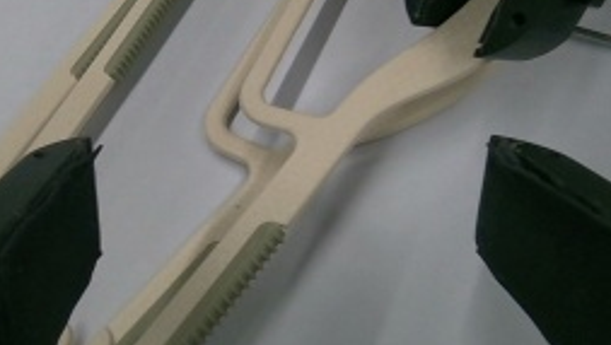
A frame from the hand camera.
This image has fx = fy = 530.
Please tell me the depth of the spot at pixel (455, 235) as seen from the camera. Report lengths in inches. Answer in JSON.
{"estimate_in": 5.4}

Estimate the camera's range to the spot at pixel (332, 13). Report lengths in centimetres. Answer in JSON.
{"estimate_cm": 16.9}

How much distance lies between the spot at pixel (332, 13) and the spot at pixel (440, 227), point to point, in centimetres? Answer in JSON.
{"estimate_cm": 7.6}

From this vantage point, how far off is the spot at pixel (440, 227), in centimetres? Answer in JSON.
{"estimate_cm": 13.9}

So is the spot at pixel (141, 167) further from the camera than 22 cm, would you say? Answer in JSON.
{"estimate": false}

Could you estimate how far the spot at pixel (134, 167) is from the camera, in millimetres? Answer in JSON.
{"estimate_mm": 150}

